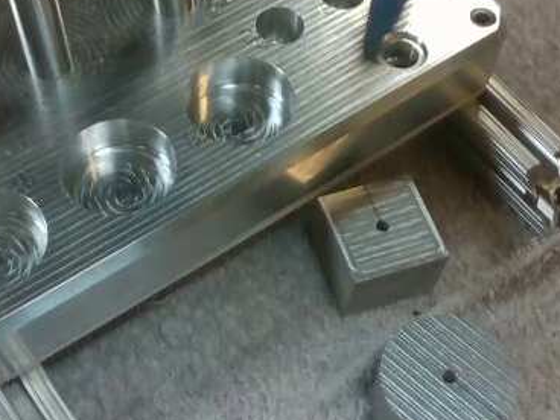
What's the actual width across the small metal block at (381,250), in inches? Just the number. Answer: 1.8
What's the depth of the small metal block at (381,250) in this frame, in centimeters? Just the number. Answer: 34.6
